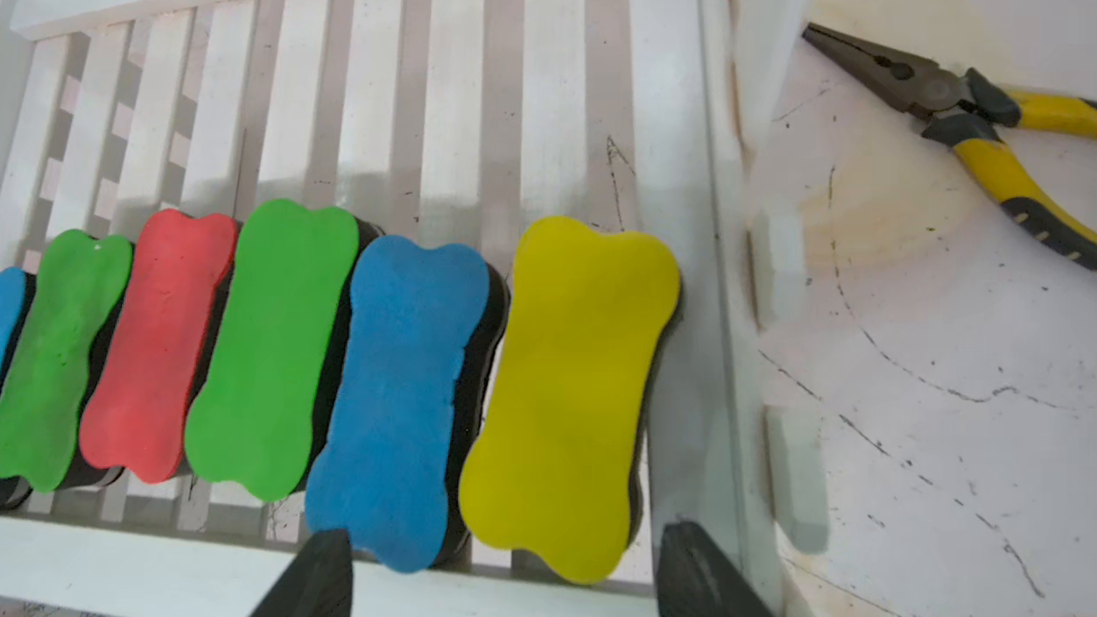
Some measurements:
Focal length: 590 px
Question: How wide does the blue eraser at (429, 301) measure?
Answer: 0.036 m

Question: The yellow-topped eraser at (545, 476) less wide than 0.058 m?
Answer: yes

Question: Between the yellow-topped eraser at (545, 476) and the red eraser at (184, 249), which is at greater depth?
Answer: the red eraser

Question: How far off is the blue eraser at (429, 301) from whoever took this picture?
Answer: 0.147 m

